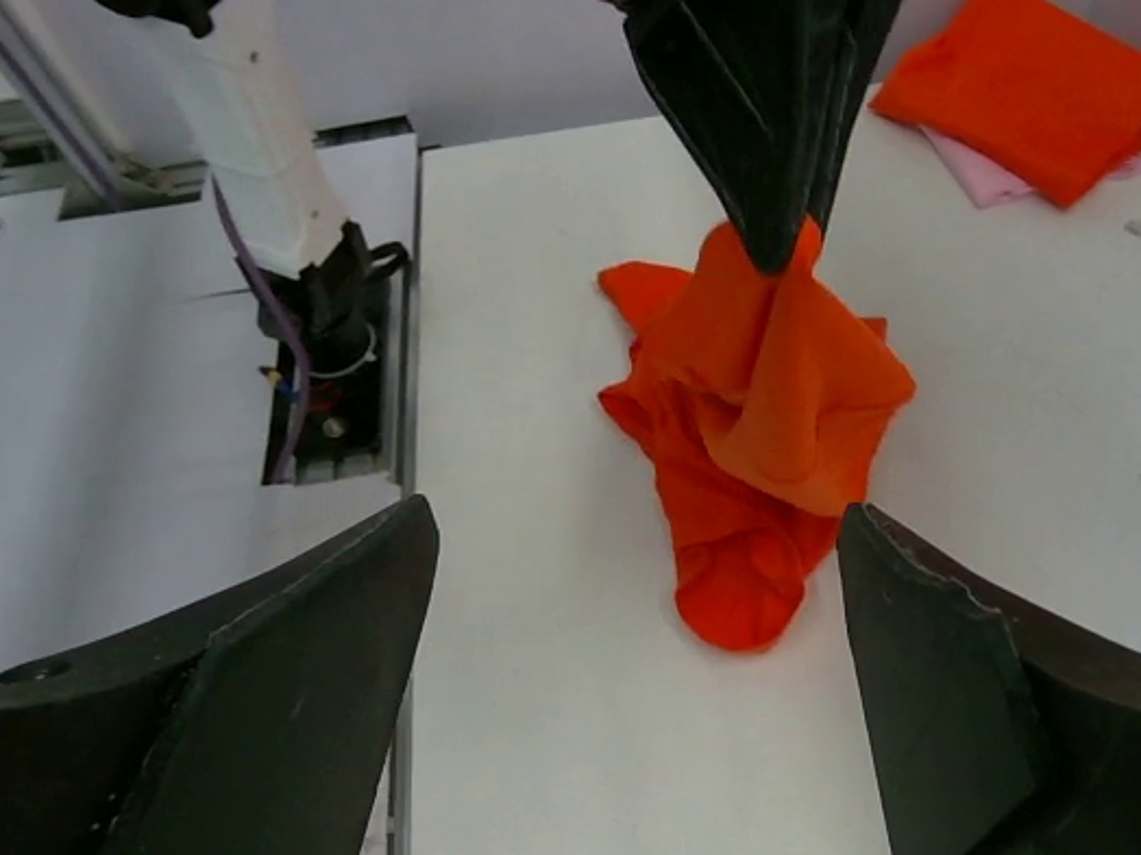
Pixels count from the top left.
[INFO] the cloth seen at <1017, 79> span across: 23 cm
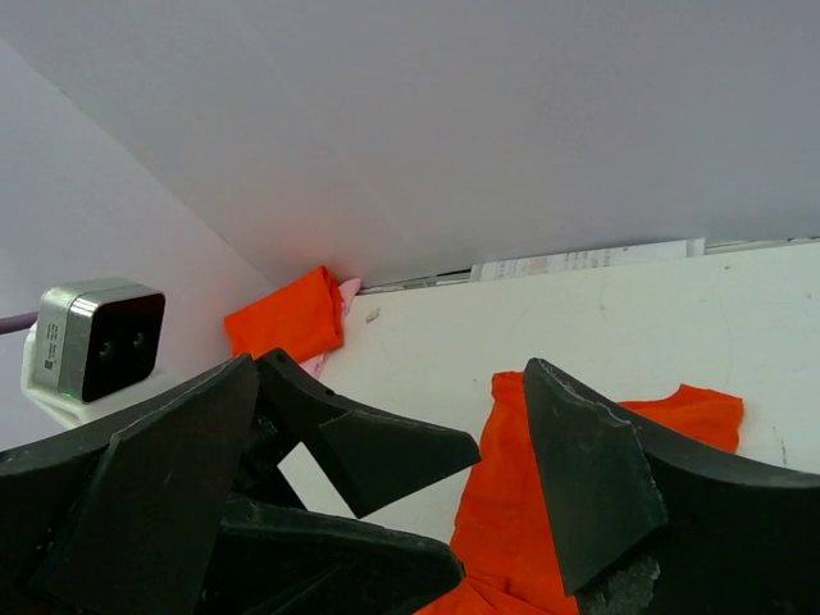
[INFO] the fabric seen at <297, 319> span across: 22 cm
